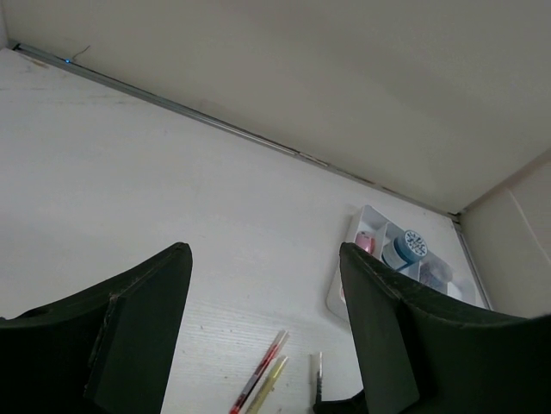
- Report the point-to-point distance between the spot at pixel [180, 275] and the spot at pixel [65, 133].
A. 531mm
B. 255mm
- A.
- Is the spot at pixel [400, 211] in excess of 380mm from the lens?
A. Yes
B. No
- A.
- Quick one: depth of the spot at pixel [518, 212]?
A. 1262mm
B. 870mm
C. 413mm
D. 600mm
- B.
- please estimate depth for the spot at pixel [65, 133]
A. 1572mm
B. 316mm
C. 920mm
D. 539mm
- D.
